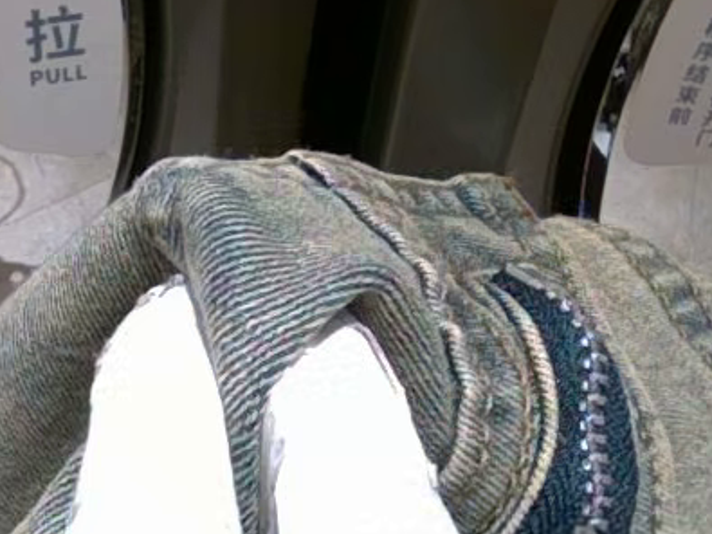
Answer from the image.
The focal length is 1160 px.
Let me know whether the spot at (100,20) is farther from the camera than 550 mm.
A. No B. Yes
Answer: A
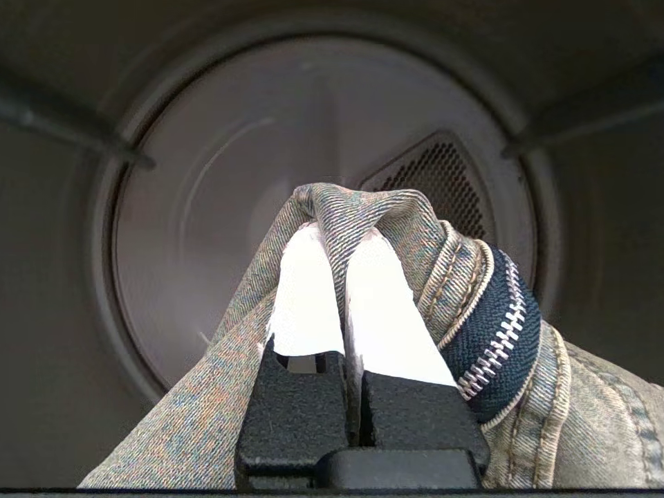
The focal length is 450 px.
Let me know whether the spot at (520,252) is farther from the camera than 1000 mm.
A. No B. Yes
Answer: A
